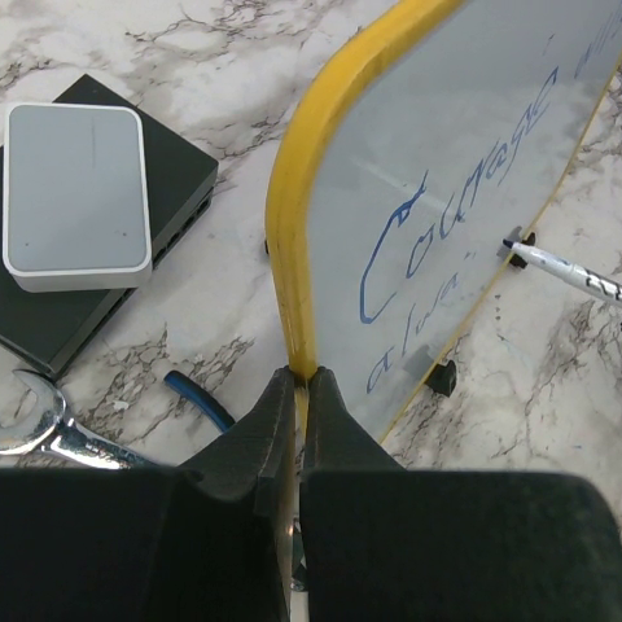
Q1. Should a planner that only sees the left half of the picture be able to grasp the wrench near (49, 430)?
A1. Yes

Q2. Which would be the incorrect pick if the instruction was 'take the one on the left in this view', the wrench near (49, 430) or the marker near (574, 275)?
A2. The marker

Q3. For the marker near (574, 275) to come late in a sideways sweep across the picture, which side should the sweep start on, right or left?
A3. Left

